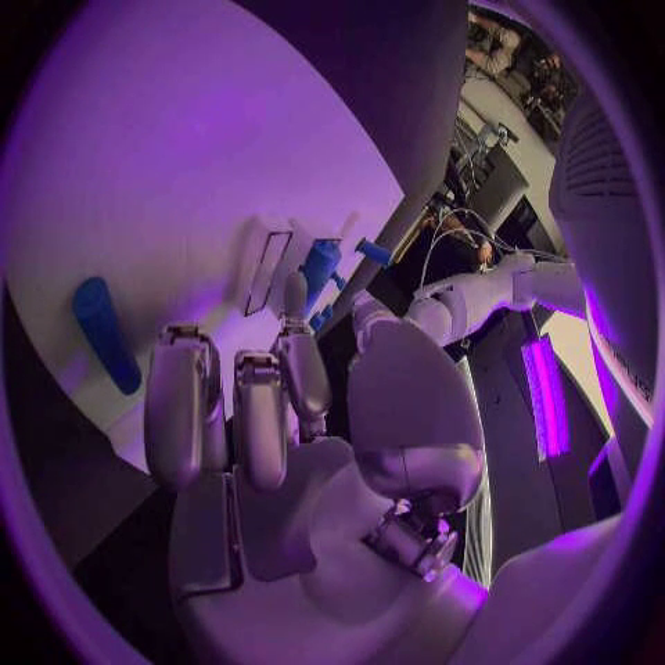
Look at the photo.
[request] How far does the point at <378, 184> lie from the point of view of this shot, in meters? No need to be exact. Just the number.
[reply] 0.17
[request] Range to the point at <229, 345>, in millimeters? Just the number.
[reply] 148
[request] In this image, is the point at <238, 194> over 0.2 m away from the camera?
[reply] no
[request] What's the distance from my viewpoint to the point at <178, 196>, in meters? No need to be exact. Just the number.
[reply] 0.05
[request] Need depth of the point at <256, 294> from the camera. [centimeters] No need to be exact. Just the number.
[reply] 12
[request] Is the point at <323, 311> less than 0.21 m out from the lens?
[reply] no
